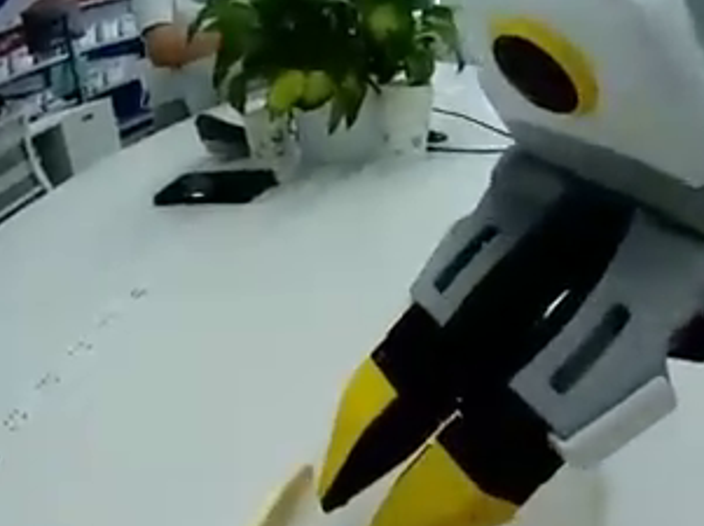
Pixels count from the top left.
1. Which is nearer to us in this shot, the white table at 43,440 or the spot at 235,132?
The white table at 43,440
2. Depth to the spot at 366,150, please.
67 cm
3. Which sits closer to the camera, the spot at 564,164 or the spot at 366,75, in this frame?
The spot at 564,164
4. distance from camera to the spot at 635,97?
8 cm
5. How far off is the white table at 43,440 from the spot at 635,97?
38 cm
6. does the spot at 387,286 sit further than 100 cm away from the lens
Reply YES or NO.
NO
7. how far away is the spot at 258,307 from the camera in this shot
40 cm
